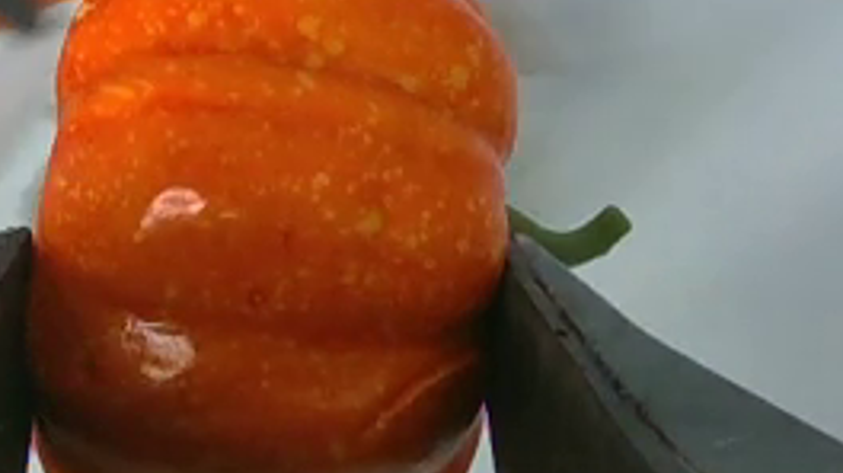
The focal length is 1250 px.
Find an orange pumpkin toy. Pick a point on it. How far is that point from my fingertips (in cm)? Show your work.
Where the fingertips would meet: at (266, 256), depth ≈ 14.9 cm
Orange pumpkin toy: at (273, 225), depth ≈ 12.2 cm
Ahead = object depth - fingertip depth = 12.2 - 14.9 = -2.7 cm
Right of the fingertips ≈ 0.1 cm
Down from the fingertips ≈ -0.6 cm
Distance = √(ahead² + right² + down²) = √((-2.7)² + 0.1² + (-0.6)²) = 2.8 cm
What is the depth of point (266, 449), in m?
0.12
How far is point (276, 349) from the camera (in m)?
0.12
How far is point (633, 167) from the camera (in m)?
0.47
